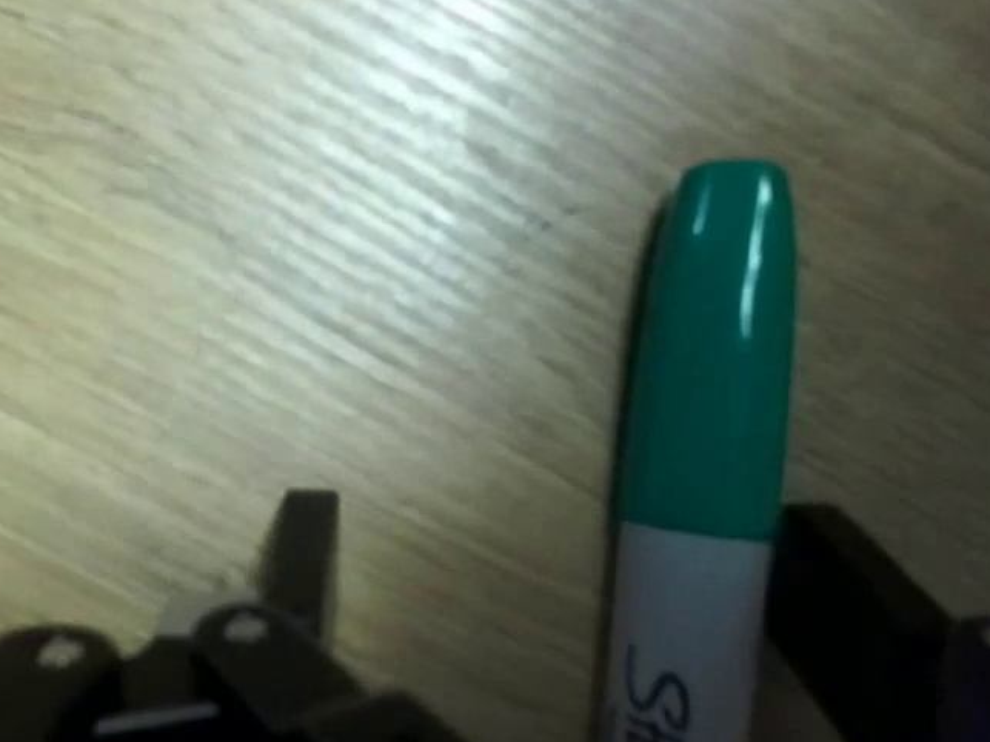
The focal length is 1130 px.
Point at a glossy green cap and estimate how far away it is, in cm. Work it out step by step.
Location: (699, 477)
Opposite edges: (695, 533), (726, 161)
Size in the image = √((726 − 695)² + (533 − 161)²) = 373 px
True size ≈ 5.0 cm
Depth = focal length × true size / size in the image = 1130 × 5.0 / 373 = 15.1 cm
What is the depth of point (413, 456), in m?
0.163
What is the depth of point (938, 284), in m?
0.165
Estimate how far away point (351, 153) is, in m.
0.162
